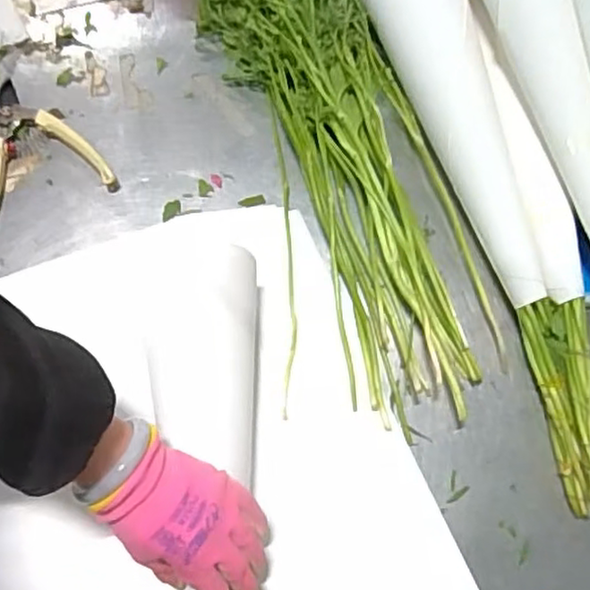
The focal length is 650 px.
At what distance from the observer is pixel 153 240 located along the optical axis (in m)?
0.613

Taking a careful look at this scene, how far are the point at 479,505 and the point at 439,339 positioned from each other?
0.146 meters

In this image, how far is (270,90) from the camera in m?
0.658

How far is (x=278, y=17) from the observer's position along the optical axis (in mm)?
646

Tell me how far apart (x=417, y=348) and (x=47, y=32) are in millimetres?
509

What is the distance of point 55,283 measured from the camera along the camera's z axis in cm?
59.2

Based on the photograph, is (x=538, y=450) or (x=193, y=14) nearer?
(x=538, y=450)

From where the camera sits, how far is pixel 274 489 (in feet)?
1.769

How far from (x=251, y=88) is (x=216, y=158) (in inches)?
3.29

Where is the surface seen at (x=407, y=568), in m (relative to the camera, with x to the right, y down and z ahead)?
(0.091, 0.224, 0.522)

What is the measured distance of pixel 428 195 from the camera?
2.105 feet

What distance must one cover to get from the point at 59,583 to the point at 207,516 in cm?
16.4

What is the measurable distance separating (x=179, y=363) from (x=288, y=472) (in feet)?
0.458

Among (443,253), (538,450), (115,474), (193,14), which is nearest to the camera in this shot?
(115,474)

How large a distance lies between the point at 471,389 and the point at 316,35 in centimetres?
36.9

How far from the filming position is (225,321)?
595 millimetres

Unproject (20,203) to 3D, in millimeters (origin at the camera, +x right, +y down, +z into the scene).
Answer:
(-265, -86, 621)

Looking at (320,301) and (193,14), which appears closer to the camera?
(320,301)

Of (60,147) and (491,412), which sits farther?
(60,147)

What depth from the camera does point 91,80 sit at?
26.57 inches

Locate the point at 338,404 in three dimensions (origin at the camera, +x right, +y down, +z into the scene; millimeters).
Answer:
(37, 97, 567)

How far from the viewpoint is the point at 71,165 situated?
0.635 metres

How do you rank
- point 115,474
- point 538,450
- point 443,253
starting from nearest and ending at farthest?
point 115,474 < point 538,450 < point 443,253
